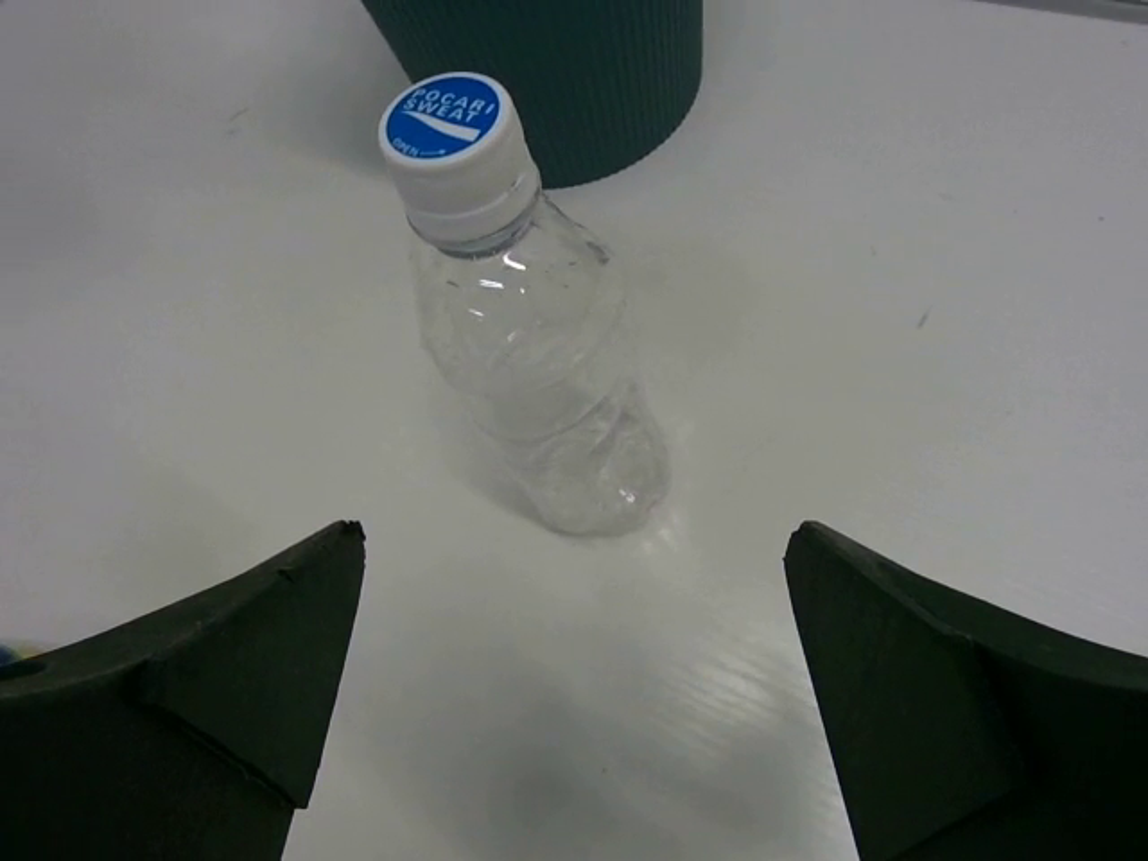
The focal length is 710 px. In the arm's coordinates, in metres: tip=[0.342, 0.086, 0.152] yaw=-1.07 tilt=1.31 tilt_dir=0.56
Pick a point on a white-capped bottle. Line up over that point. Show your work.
White-capped bottle: pixel (524, 318)
Spot straight below the gripper: (664, 654)
Offset right in the image ≈ -0.013 m
Offset up in the image ≈ 0.059 m
Image right, in the arm's axes = (cos(yaw), sin(yaw)) = (cos(-1.07), sin(-1.07)) = (0.480, -0.877)
Image up, in the arm's axes = (-sin(yaw), cos(yaw)) = (0.877, 0.480)
Move = offset right × image right + offset up × image up = -0.013 × (0.480, -0.877) + 0.059 × (0.877, 0.480) = (0.046, 0.040) m
Goal = tip + move = (0.342, 0.086) + (0.046, 0.040) = (0.388, 0.126) m
Distance to move = √(0.046² + 0.040²) = 0.061 m
Lined up before moving (within 0.02 m)? 0.061 ≥ 0.02, so no
